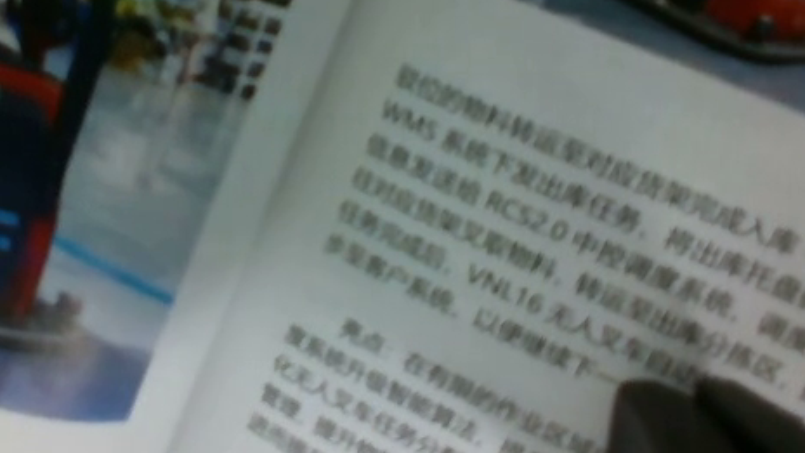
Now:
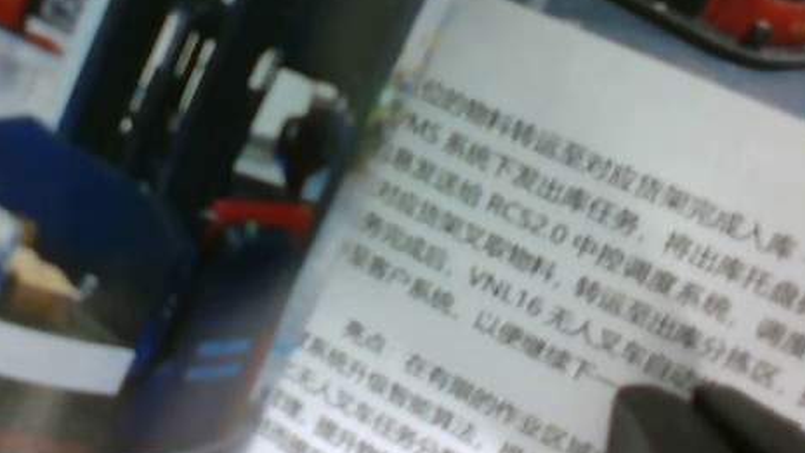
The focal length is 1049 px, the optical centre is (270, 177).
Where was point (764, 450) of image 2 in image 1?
on the gripper
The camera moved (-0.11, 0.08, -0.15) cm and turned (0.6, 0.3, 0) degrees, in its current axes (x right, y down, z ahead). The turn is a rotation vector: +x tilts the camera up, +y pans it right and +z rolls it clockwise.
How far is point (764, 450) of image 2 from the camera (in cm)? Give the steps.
Match in image 1: it moves with the camera, so can't triangulate
Estimated depth: about 9.8 cm
